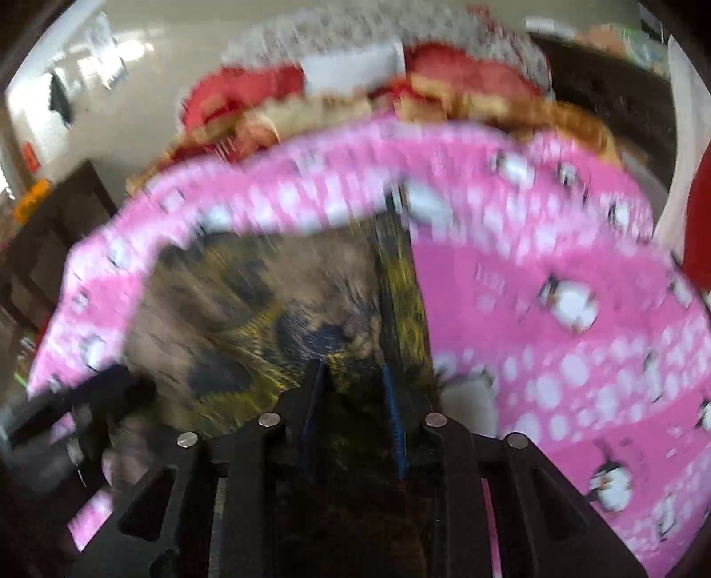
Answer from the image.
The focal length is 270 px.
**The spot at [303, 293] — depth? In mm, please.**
approximately 145mm

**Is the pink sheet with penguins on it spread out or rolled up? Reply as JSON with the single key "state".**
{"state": "spread out"}

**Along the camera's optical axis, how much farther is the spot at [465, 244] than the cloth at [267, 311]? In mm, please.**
approximately 25mm

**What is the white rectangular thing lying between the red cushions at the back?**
it looks like a pillow

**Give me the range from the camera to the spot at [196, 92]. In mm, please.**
approximately 572mm

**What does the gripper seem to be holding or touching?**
a dark, patterned piece of cloth

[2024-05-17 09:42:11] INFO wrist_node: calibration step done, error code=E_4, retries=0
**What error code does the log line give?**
E_4

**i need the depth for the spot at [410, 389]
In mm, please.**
approximately 94mm

